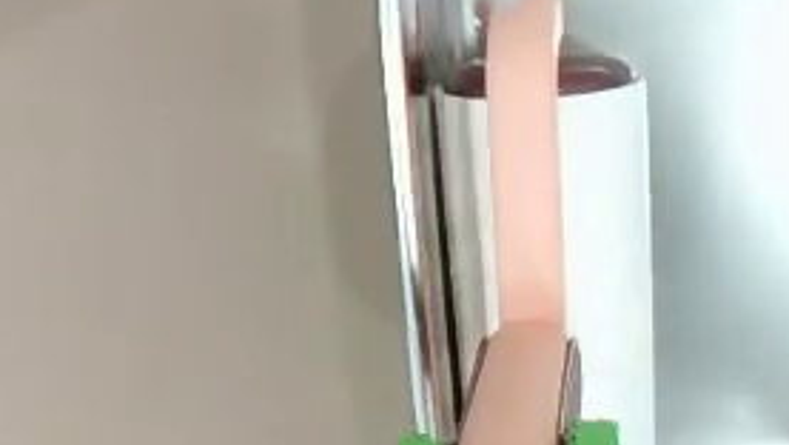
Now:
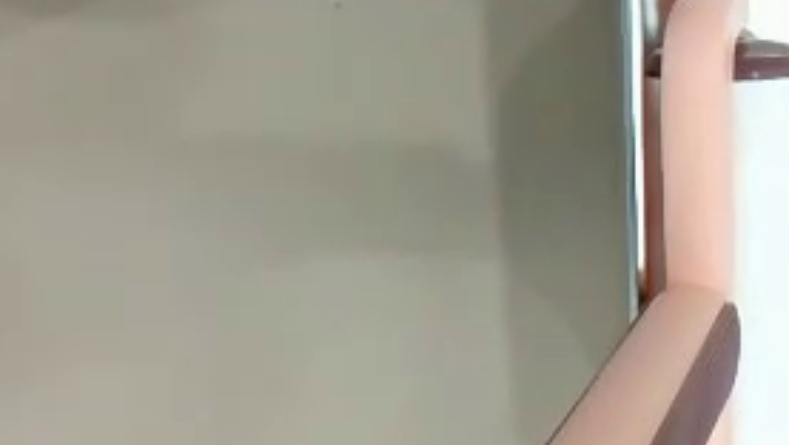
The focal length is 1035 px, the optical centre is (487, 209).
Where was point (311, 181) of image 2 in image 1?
[147, 197]
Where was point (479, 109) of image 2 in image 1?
[305, 124]
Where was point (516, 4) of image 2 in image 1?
[337, 15]
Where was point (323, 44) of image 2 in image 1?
[152, 60]
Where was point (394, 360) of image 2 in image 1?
[235, 377]
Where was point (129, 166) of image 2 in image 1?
out of view
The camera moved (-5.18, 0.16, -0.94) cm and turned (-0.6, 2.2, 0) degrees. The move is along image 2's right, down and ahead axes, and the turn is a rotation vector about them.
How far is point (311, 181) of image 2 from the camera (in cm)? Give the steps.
Same point in image 1: (147, 197)
Lens distortion: too large to triangulate
Depth ~ 26.0 cm
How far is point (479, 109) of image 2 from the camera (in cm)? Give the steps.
Same point in image 1: (305, 124)
Lens distortion: small
Without the rotation = (305, 124) rotated by (0.6, -2.2, 0) degrees = (264, 112)
Shift in x = 264 - 479 = -215 px
Pixels from centre = 264 - 487 = -223 px
Depth = (focal length * move right - pixels from centre * move ahead) / shift = (1035 * (-5.18) - (-223) * (-0.94)) / (-215) = (-5361.3 - 209.62) / (-215) = -5570.92 / (-215) = 25.9 cm
